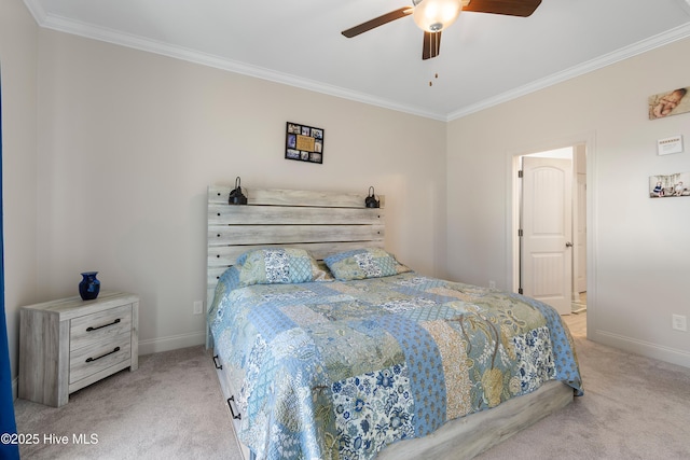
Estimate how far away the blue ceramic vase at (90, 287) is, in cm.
213.9
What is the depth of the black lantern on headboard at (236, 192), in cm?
270.1
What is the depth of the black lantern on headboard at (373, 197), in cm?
348.4
